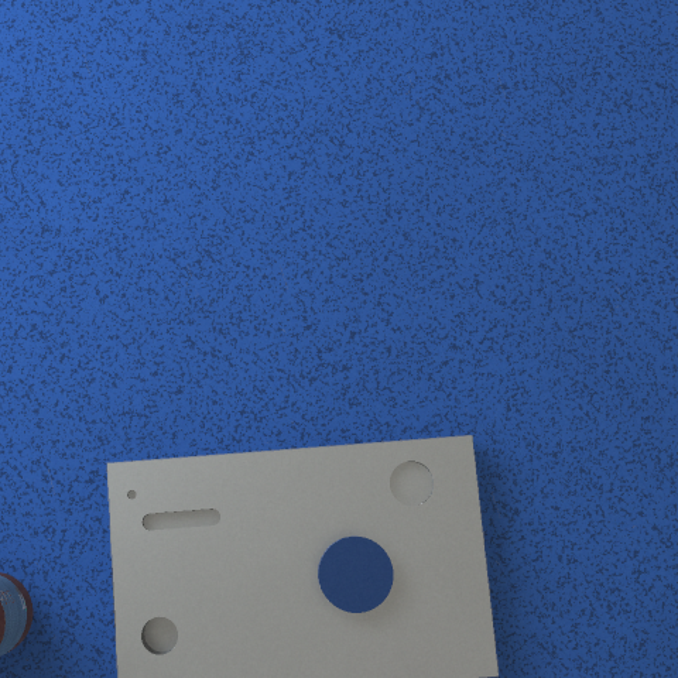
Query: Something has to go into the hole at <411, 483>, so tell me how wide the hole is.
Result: Approximately 2.2 centimetres.
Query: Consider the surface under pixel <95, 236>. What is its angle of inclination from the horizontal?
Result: Approximately 0 degrees.
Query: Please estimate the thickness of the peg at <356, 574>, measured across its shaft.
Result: Approximately 3.7 centimetres.
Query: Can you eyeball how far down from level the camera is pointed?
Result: Approximately 79 degrees.
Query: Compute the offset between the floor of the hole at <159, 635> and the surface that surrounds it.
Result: Approximately 1.3 centimetres.
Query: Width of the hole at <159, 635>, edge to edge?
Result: Approximately 1.8 centimetres.
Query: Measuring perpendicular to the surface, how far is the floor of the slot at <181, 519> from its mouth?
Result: Approximately 0.5 centimetres.
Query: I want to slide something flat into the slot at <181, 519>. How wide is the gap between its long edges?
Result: Approximately 0.8 centimetres.
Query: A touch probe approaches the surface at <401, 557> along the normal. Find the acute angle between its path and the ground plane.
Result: Approximately 90 degrees.
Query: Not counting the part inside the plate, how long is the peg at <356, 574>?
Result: Approximately 0.8 centimetres.
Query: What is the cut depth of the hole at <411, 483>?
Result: Approximately 0.4 centimetres.
